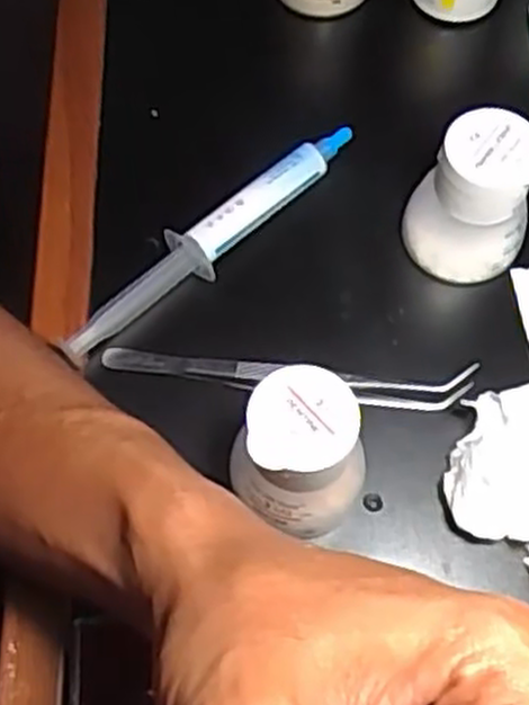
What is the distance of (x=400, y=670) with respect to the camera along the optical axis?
189 millimetres

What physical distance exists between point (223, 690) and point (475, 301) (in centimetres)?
24.4

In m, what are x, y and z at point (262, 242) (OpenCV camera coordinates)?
(-0.001, -0.049, 0.391)

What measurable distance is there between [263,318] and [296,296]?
1.7 centimetres

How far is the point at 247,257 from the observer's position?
15.20 inches

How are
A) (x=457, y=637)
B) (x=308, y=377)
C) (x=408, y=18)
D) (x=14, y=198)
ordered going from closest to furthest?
(x=457, y=637)
(x=308, y=377)
(x=408, y=18)
(x=14, y=198)

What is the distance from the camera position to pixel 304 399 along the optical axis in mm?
292

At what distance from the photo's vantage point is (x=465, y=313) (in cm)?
38.0

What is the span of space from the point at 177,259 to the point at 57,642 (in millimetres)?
158

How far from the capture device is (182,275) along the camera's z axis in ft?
1.233

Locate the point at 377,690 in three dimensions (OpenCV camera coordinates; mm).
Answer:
(23, 71, 188)

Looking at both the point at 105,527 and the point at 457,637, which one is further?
the point at 105,527

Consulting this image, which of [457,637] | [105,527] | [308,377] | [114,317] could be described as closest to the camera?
[457,637]

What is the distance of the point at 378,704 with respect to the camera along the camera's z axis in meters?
0.187

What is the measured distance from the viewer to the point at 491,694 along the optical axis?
0.601ft

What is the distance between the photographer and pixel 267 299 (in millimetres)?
384

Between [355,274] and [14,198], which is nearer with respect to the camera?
[355,274]

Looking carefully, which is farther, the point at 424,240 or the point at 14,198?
the point at 14,198

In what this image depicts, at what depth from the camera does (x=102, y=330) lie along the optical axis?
1.187 feet

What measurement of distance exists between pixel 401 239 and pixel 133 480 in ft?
0.630

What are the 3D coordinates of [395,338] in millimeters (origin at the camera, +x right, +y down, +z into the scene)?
(55, -6, 374)

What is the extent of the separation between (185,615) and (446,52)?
34.8cm

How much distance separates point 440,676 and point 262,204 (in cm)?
23.9
